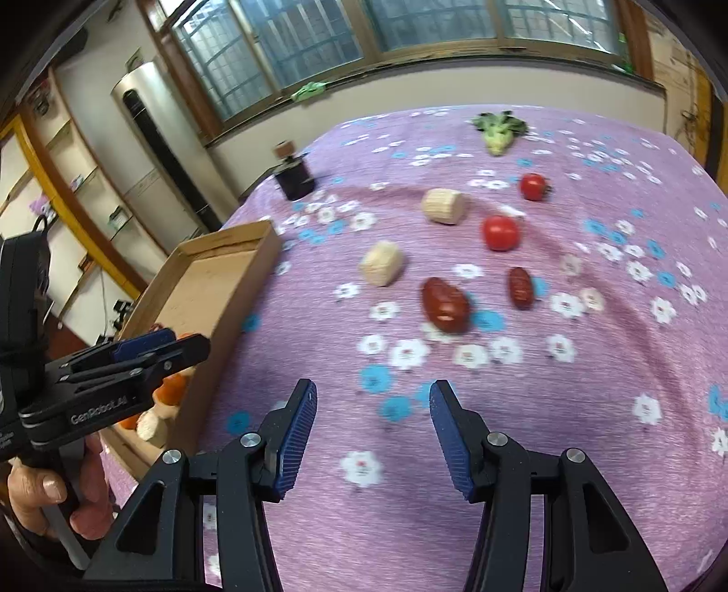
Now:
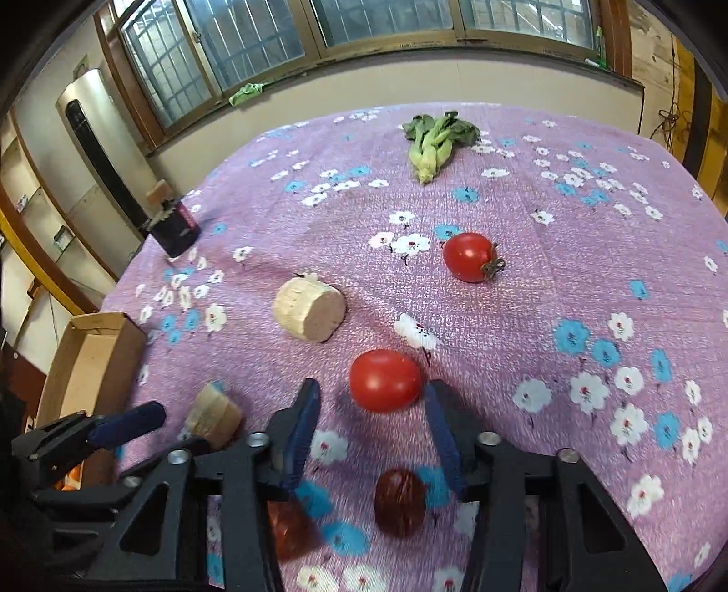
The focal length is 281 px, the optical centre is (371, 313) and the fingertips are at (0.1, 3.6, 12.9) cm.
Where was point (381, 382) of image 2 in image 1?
[500, 228]
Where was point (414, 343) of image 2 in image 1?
[513, 214]
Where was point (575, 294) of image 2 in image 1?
[594, 210]
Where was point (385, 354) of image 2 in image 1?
[499, 217]
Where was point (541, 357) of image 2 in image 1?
[578, 233]
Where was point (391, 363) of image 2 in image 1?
[504, 220]
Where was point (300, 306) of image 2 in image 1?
[446, 198]
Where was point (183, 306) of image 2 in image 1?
[323, 222]
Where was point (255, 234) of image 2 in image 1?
[378, 180]
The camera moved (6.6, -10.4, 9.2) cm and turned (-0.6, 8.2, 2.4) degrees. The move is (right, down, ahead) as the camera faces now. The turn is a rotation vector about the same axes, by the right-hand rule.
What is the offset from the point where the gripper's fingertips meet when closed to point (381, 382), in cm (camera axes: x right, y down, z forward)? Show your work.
Match in image 1: (500, 228)
Lens distortion: too large to triangulate
Depth by eye ≈ 11.8 cm
Right of the camera = (x − centre x) × depth ÷ focal length = (381 − 371) × 11.8 ÷ 281 = 0.4 cm
Down from the camera = (y − centre y) × depth ÷ focal length = (382 − 313) × 11.8 ÷ 281 = 2.9 cm
From the fingertips = (right, down, depth) − fingertips = (0.4, 2.9, 11.8) − (0.1, 3.6, 12.9) = (0.3, -0.7, -1.1) cm
Would the fingertips close on that exact spot? yes
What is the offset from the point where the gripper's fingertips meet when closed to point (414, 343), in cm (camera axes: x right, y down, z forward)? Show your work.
Match in image 1: (513, 214)
Lens distortion: too large to triangulate
Depth by eye ≈ 12.6 cm
Right of the camera = (x − centre x) × depth ÷ focal length = (414 − 371) × 12.6 ÷ 281 = 1.9 cm
Down from the camera = (y − centre y) × depth ÷ focal length = (343 − 313) × 12.6 ÷ 281 = 1.3 cm
From the fingertips = (right, down, depth) − fingertips = (1.9, 1.3, 12.6) − (0.1, 3.6, 12.9) = (1.8, -2.3, -0.3) cm
Would the fingertips close on that exact spot? no
